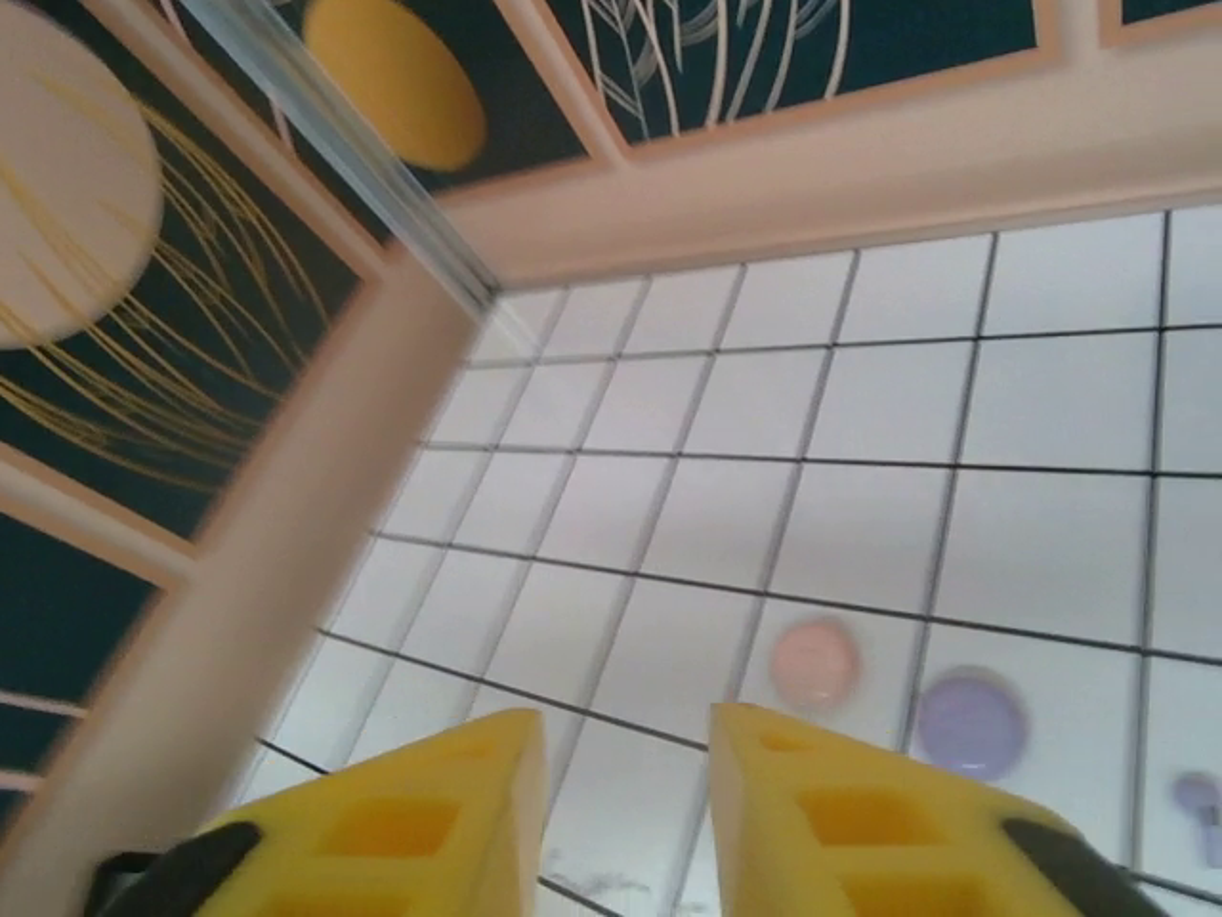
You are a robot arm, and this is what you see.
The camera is 16.6 in above the table.
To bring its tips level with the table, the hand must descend 13.3 in.
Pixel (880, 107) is 3.8 in above the table.
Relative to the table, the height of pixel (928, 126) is 2.9 in.
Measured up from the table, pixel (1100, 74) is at 3.3 in.
